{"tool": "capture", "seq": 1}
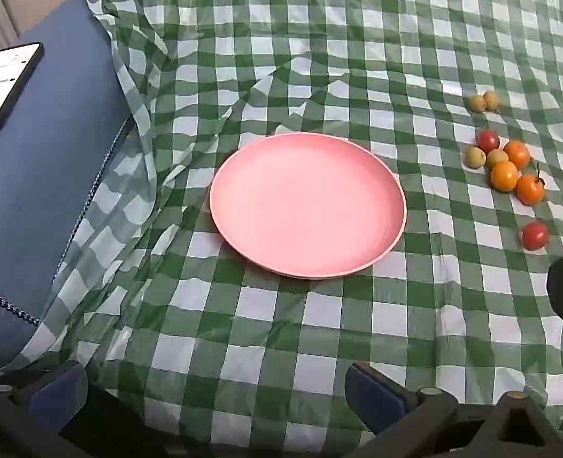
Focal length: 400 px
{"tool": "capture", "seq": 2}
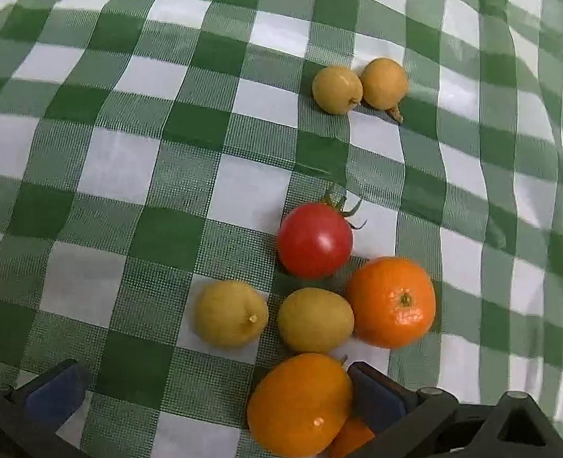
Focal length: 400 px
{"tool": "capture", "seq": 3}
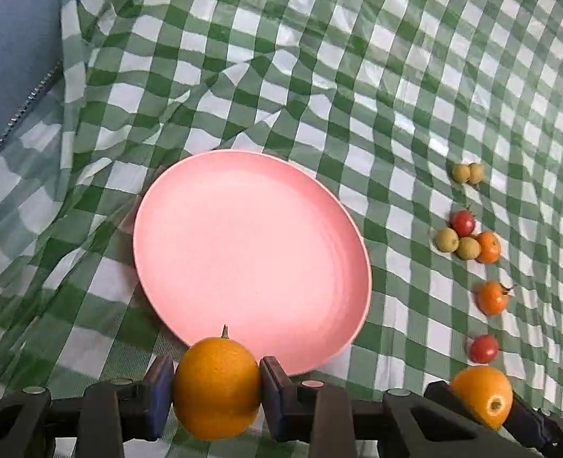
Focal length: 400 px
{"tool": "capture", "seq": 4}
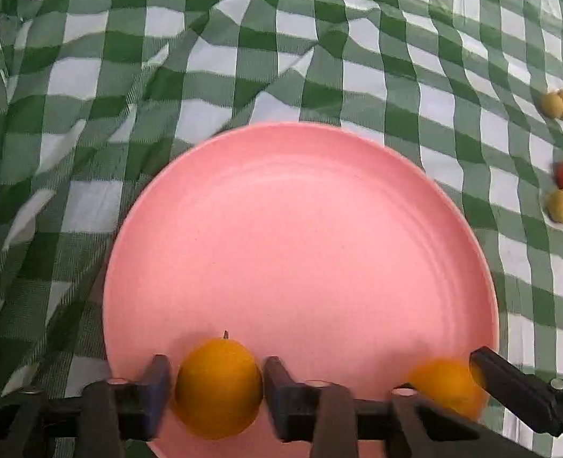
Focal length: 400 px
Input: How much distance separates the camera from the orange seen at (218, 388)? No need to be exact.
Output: I'd say 5 in.
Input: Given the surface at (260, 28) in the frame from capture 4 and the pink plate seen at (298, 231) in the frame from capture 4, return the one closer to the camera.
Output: The nearer one is the pink plate seen at (298, 231) in the frame from capture 4.
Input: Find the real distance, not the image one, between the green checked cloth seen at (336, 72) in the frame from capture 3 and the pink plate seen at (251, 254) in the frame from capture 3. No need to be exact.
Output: My estimate is 13 in.
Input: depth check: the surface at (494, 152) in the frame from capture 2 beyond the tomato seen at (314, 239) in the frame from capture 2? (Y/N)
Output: Y
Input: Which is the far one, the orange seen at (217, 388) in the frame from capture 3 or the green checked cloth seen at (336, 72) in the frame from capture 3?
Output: That would be the green checked cloth.
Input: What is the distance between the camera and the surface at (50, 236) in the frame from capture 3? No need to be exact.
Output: I'd say 10 in.
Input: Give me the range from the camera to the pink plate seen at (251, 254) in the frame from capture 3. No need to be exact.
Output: That's 13 in.
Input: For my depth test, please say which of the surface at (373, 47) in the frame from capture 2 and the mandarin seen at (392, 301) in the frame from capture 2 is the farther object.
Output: The surface at (373, 47) in the frame from capture 2 sits farther back.
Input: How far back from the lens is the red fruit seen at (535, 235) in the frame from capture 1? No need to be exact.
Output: Roughly 15 in.
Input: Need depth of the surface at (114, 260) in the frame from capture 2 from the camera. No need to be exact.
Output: 6 in, roughly.
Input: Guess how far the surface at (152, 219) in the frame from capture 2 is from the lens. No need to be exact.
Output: Roughly 6 in from the viewpoint.
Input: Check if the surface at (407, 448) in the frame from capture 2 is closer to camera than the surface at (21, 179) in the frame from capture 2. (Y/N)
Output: Y
